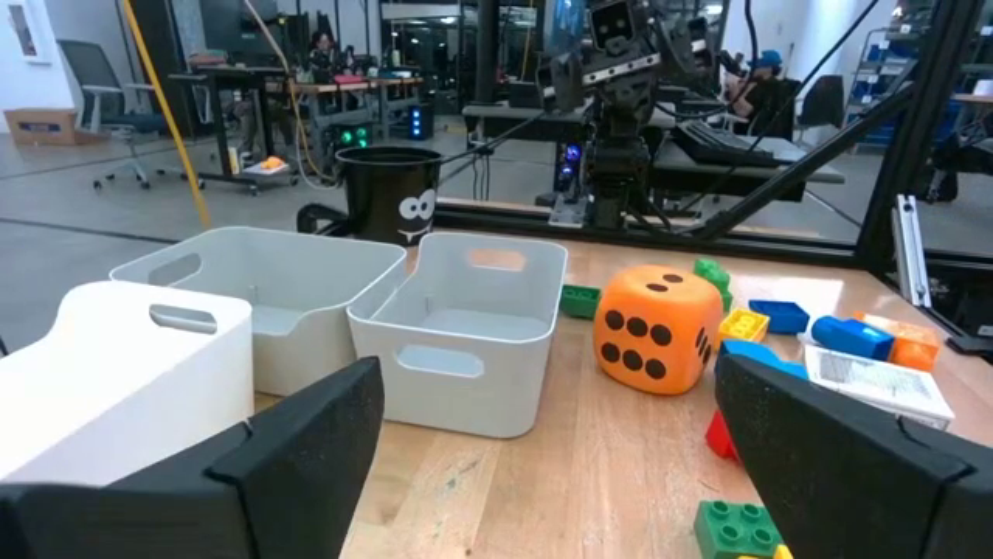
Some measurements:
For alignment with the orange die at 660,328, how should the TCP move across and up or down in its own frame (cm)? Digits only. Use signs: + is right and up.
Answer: 10.8, -10.4
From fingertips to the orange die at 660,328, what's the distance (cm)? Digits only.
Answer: 28.8
